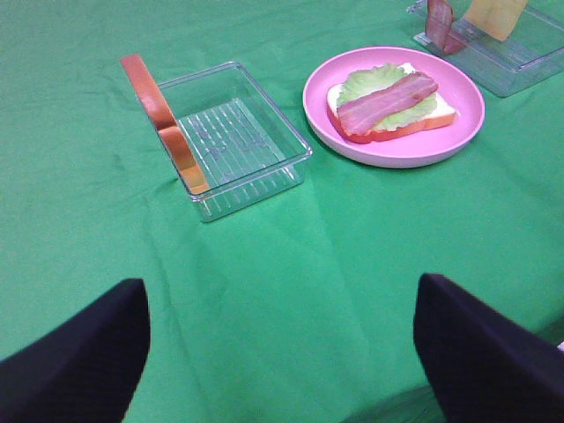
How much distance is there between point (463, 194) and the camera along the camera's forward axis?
0.458 m

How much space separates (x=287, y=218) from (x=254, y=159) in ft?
0.306

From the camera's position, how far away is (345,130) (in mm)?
495

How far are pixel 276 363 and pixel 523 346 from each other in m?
0.293

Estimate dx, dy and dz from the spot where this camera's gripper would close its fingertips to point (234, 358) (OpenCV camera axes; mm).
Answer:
(-37, 103, 233)

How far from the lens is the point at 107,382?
0.094 meters

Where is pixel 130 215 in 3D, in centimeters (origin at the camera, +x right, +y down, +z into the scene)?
(-15.5, 2.4, 45.2)

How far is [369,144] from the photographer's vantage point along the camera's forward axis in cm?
50.4

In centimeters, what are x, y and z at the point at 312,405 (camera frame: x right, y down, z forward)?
(2.4, 16.0, 32.9)

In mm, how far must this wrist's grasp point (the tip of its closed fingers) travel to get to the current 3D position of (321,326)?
263

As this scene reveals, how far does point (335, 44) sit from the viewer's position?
2.150 ft

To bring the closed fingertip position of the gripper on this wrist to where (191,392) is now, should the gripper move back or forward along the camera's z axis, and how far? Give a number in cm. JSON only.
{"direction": "forward", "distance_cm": 21.7}

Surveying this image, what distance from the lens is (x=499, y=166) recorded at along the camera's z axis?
1.584 feet

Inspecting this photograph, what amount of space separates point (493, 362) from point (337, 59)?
535 millimetres

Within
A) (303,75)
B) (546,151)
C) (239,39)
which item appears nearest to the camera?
(546,151)

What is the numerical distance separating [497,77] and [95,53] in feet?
1.853

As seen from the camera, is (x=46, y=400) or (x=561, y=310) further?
(x=561, y=310)

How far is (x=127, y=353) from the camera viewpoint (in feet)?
0.342

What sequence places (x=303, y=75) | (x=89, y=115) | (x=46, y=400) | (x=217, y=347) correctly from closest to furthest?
(x=46, y=400), (x=217, y=347), (x=89, y=115), (x=303, y=75)

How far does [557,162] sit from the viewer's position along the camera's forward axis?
48.5 centimetres

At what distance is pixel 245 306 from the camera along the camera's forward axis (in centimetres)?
38.2

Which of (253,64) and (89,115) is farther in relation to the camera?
(253,64)

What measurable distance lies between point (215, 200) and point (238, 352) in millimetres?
143

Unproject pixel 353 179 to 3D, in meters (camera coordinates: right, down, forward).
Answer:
(0.081, -0.014, 0.476)

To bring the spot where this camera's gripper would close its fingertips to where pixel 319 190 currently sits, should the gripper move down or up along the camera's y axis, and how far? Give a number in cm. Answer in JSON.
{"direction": "up", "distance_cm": 3.3}

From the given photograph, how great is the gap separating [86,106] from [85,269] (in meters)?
0.257

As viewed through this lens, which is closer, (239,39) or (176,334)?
(176,334)
